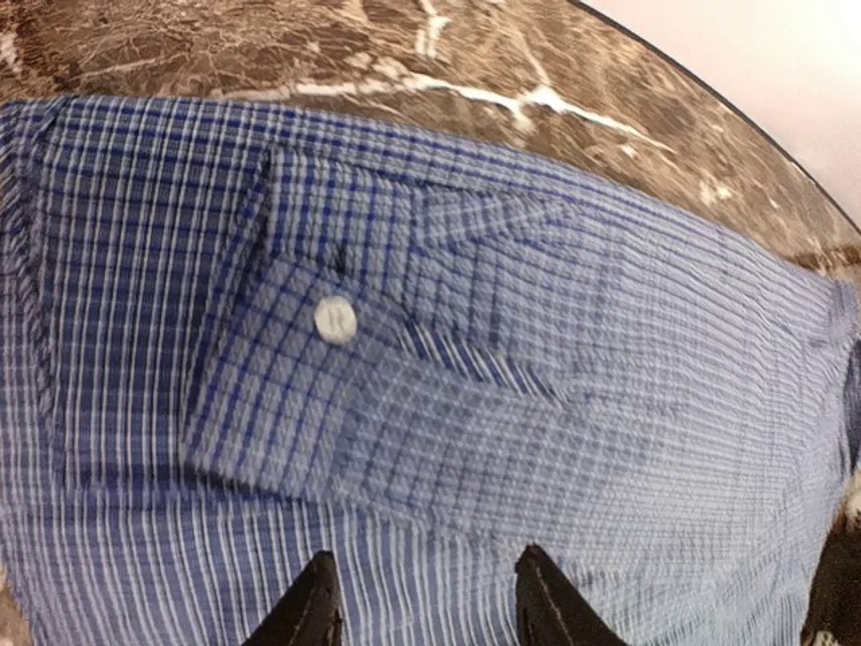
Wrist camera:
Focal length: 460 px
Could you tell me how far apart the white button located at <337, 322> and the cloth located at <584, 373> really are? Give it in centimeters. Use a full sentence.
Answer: The straight-line distance between the white button located at <337, 322> and the cloth located at <584, 373> is 10.2 centimeters.
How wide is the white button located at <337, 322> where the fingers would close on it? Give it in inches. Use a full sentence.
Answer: The white button located at <337, 322> is approximately 0.5 inches in width.
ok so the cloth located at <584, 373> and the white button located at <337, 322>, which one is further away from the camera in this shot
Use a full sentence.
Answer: Between the white button located at <337, 322> and the cloth located at <584, 373>, the one that lies farther from the camera is the cloth.
